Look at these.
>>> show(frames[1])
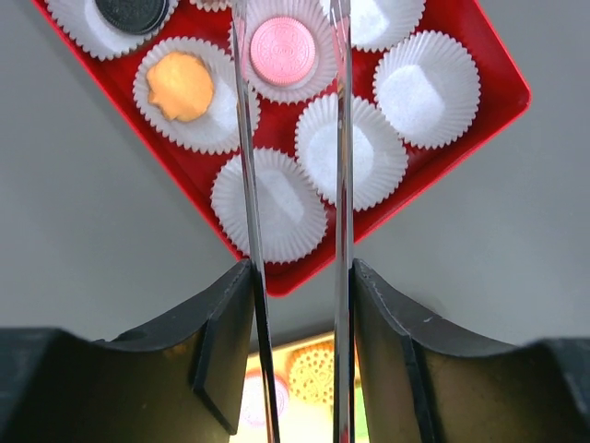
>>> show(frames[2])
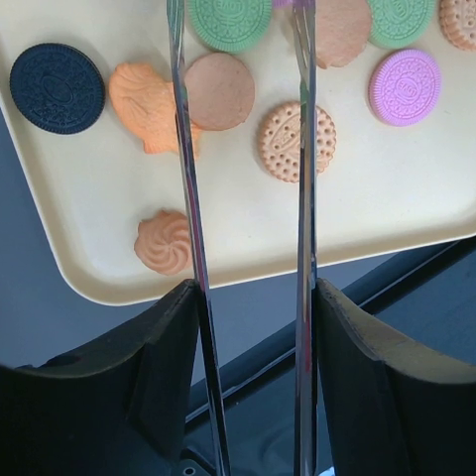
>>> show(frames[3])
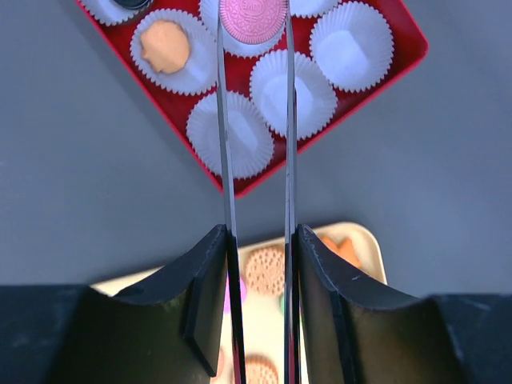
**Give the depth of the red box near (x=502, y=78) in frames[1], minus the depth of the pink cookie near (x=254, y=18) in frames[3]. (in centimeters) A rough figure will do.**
-5 centimetres

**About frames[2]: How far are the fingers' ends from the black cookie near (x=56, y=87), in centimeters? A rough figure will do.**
15 centimetres

